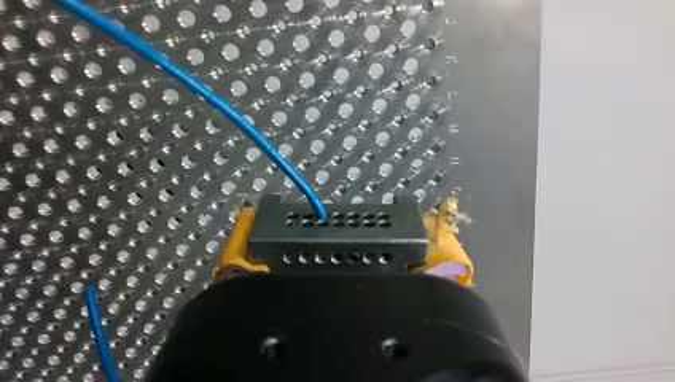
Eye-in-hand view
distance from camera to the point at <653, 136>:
29.3 cm
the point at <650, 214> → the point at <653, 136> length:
5.5 cm
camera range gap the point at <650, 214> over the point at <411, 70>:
4.1 cm
